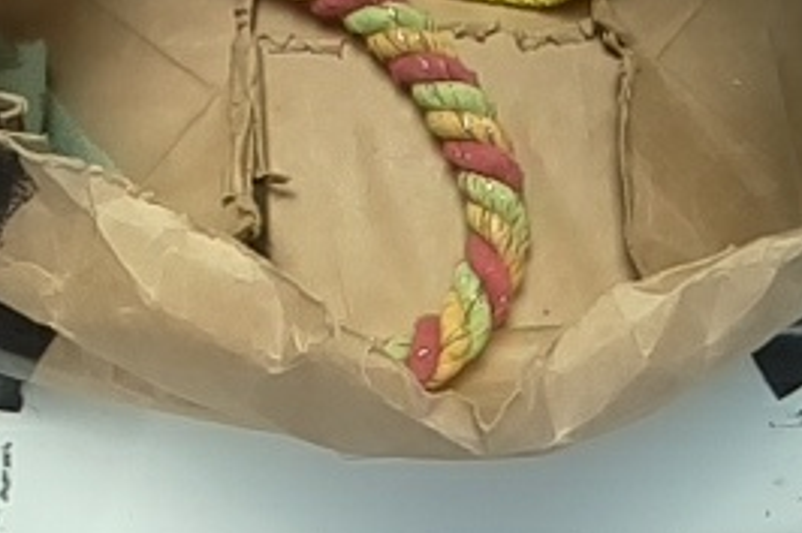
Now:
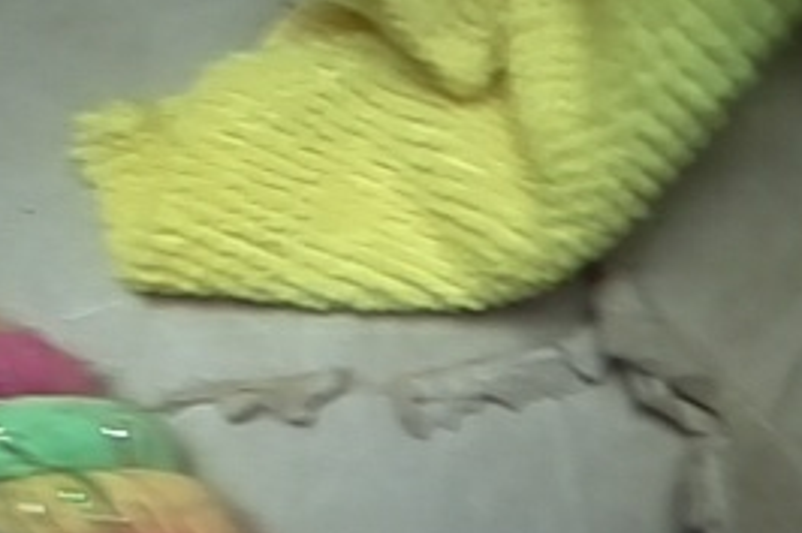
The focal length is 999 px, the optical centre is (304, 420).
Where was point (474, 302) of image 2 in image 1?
[548, 1]
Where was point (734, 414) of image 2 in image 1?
[641, 53]
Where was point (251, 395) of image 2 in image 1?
[463, 28]
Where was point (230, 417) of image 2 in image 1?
[456, 35]
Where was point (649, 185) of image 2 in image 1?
out of view
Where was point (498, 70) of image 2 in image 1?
out of view
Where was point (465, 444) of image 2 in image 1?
[539, 55]
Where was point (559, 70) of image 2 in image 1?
out of view
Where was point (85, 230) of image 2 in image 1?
out of view
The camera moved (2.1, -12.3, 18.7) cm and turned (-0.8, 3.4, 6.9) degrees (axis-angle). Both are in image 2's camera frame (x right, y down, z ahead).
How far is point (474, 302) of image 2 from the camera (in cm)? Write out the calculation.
Same point in image 1: (548, 1)
Lens distortion: too large to triangulate
Depth by eye ≈ 10.8 cm
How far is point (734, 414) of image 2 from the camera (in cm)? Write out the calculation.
Same point in image 1: (641, 53)
Lens distortion: small
With the camera's turn undone = (641, 53) rotated by (0.8, -3.4, -6.9) degrees = (532, 9)
Disparity in y = 9 - 414 = -405 px
Pixels from centre = 9 - 420 = -411 px
Depth = (focal length * move down - pixels from centre * move ahead) / disparity = (999 * (-12.3) - (-411) * 18.7) / (-405) = (-12287.7 - (-7685.7)) / (-405) = -4602 / (-405) = 11.4 cm
